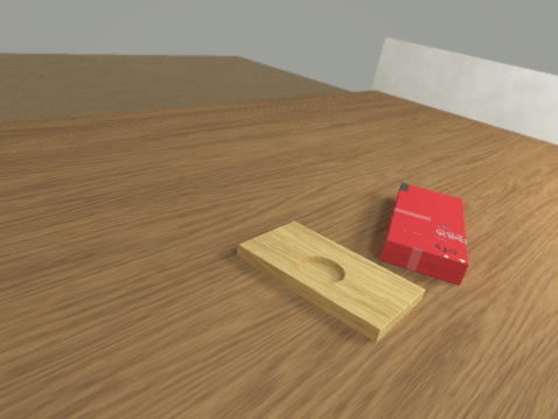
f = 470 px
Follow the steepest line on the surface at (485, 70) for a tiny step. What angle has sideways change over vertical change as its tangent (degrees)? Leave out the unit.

0

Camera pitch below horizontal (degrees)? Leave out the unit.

25

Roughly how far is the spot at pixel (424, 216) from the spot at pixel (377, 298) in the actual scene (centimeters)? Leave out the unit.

15.7

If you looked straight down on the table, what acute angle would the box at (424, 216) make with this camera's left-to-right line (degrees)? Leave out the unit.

72

